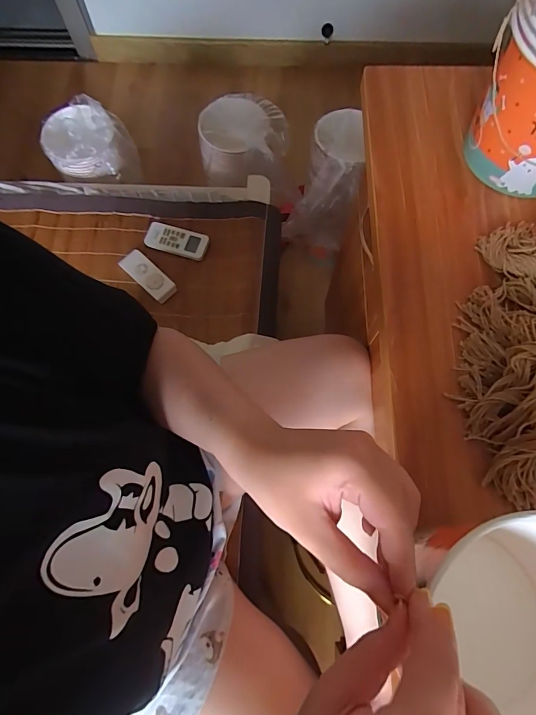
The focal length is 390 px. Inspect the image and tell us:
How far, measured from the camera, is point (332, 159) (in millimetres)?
853

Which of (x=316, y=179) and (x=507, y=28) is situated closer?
(x=507, y=28)

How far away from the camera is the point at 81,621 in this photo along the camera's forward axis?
0.265 meters

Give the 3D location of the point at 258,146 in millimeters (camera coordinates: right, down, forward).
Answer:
(-21, -461, 844)

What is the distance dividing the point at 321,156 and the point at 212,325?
18.44 inches

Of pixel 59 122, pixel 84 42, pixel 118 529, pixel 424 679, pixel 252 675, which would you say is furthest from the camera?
pixel 84 42

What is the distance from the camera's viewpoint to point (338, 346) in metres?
0.562

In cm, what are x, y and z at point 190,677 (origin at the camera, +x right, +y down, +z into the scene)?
(-9.4, 38.6, 46.7)

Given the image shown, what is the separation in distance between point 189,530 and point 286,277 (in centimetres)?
76.1

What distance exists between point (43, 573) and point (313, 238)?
899mm

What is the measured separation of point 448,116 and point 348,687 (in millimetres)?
576

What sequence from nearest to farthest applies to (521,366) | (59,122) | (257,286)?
(521,366)
(257,286)
(59,122)

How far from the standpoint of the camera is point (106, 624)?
10.97 inches

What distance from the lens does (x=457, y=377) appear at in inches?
14.84

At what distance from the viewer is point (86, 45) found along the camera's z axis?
1.311 metres

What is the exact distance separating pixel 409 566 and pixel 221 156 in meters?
0.888

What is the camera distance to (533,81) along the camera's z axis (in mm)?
344

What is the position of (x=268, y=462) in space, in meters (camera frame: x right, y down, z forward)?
(0.001, 0.068, 0.251)

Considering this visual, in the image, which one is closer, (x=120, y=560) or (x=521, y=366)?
(x=120, y=560)

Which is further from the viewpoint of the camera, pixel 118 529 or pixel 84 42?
pixel 84 42

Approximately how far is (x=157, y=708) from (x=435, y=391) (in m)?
0.485

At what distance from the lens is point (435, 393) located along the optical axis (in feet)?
1.230

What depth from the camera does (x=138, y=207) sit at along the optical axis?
81.3 cm
